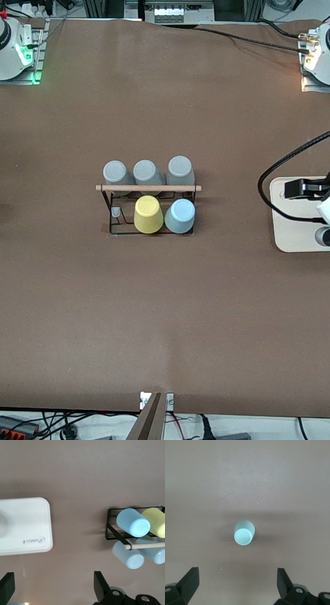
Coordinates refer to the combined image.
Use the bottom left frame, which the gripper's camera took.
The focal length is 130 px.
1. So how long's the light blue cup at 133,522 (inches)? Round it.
~4 inches
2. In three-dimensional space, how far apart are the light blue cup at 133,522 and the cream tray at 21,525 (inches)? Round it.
~15 inches
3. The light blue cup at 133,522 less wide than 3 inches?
Yes
